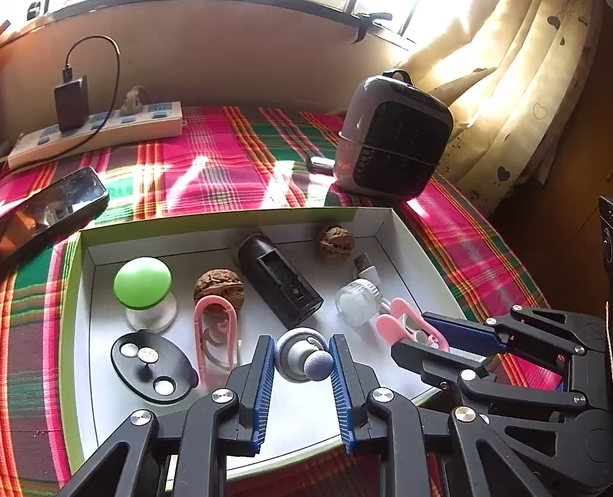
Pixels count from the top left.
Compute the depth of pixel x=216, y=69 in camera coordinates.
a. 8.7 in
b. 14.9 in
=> b
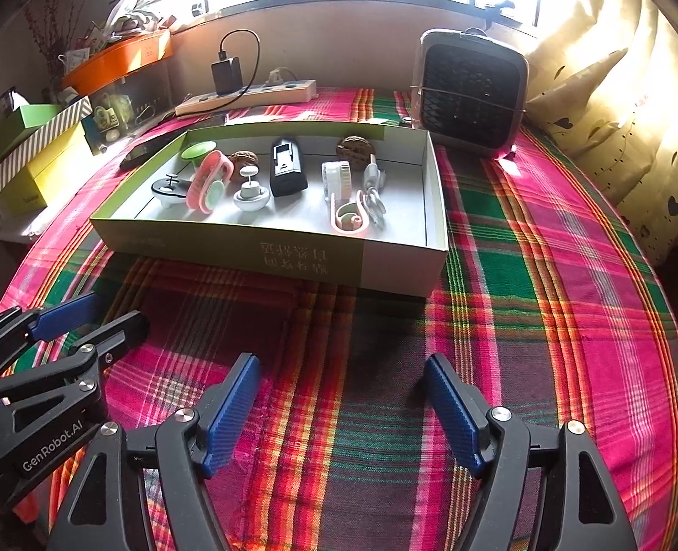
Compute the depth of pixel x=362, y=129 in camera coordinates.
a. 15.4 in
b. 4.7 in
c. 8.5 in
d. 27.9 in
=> c
